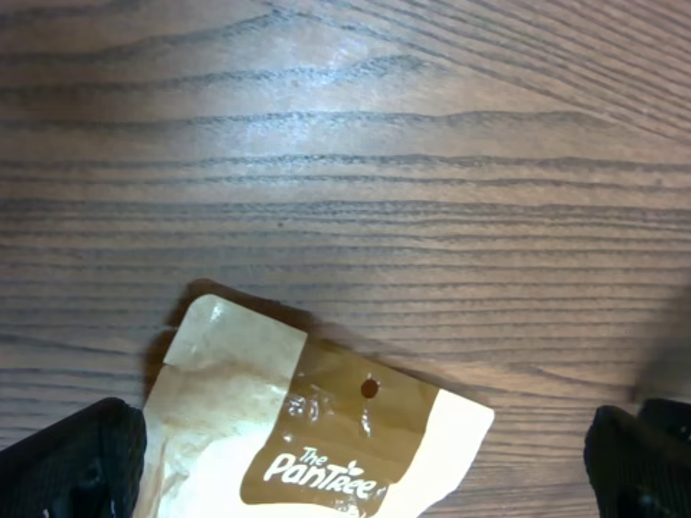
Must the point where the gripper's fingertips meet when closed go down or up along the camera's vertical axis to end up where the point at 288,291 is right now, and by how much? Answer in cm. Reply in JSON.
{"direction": "up", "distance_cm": 2.1}

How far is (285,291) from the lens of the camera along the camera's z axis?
180 mm

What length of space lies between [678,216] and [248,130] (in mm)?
217

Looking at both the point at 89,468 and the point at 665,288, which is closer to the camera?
the point at 89,468

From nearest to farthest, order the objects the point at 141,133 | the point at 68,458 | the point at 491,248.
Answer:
the point at 68,458 < the point at 141,133 < the point at 491,248

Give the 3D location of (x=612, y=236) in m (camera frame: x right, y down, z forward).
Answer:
(0.130, -0.011, 0.222)

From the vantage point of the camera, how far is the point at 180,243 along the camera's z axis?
0.539 feet

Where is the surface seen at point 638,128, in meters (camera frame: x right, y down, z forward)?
(0.135, -0.060, 0.209)

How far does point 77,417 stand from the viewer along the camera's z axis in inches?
3.23

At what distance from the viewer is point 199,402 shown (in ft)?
0.532

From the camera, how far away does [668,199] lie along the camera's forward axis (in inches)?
8.92

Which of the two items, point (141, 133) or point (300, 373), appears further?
point (300, 373)

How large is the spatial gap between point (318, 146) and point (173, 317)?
3.19 inches

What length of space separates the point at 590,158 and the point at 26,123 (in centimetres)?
21.5

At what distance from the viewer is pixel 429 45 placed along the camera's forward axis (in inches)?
6.70

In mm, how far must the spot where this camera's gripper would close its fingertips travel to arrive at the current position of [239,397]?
82

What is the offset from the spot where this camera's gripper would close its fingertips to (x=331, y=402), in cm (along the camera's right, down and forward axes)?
(-0.7, 2.1, 8.4)

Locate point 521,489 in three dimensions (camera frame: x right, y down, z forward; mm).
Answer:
(98, 129, 255)

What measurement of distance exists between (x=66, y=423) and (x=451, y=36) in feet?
0.550

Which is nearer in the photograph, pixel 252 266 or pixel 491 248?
pixel 252 266

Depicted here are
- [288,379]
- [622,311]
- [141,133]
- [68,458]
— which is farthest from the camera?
[622,311]

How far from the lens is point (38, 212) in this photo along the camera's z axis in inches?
5.86

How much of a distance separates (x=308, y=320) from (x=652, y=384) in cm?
21.4

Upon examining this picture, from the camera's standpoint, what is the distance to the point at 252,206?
0.551 feet

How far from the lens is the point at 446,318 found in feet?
0.679

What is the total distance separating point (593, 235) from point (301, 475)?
17.0 cm

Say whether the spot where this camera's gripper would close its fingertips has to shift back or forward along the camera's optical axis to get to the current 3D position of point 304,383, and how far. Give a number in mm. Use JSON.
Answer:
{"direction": "forward", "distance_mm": 80}
